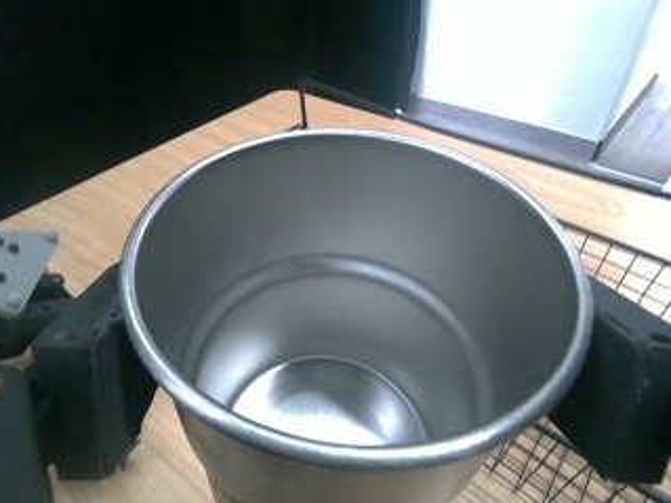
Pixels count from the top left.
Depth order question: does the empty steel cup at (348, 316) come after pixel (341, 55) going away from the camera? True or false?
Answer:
false
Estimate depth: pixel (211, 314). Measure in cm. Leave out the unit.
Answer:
10.6
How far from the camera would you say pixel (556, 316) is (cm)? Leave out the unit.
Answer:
8.0
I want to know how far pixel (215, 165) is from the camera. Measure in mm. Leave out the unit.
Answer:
90
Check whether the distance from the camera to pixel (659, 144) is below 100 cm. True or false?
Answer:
false
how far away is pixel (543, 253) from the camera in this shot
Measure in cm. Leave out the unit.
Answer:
8.5
